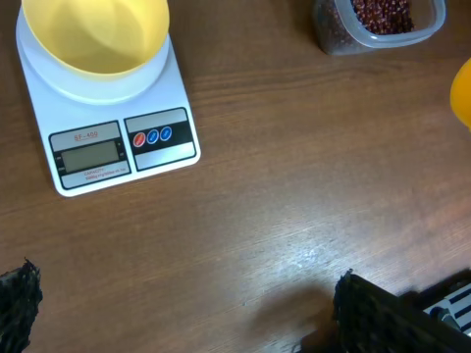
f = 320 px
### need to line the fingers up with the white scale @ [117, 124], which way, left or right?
left

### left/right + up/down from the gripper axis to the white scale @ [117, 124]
left: 7.6 cm, then down: 2.2 cm

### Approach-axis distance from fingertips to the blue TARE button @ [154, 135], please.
24.7 cm

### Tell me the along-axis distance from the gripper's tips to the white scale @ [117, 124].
24.2 cm

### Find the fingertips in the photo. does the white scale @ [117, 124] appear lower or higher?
higher

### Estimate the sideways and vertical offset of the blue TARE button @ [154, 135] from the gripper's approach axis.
left: 4.0 cm, then down: 3.6 cm

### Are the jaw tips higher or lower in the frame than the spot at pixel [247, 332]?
higher

